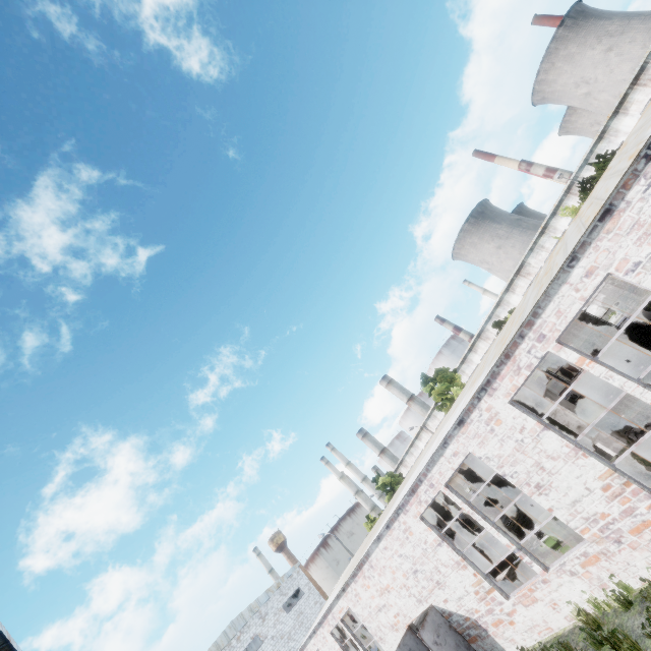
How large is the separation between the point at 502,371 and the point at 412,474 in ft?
25.7

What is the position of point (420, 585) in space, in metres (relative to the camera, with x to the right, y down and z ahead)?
(3.52, 9.62, 12.05)

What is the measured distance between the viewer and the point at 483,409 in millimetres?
8797

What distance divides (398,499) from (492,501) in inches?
556

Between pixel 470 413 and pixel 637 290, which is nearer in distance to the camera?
pixel 470 413

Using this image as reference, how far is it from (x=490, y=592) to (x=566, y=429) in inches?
473

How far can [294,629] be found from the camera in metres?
36.8

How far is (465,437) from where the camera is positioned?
368 inches

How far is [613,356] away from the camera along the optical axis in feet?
53.2

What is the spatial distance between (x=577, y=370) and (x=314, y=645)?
28.4 m

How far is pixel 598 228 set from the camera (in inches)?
251

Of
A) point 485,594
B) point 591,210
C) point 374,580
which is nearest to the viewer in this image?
point 591,210

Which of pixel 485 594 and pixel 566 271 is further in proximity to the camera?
pixel 485 594

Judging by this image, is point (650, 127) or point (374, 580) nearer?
point (650, 127)

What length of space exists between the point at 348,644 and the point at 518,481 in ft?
74.9

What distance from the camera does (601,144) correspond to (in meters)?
30.1

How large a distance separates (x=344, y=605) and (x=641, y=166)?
65.1 feet

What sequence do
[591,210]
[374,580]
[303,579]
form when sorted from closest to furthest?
[591,210] < [374,580] < [303,579]

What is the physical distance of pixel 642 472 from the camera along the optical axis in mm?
7406

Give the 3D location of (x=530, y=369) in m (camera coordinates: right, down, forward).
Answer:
(4.91, 1.06, 7.79)

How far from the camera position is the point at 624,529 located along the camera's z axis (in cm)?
736

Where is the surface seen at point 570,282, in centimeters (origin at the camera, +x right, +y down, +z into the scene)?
(516, -91, 687)

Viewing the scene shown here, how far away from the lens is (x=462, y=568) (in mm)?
10594
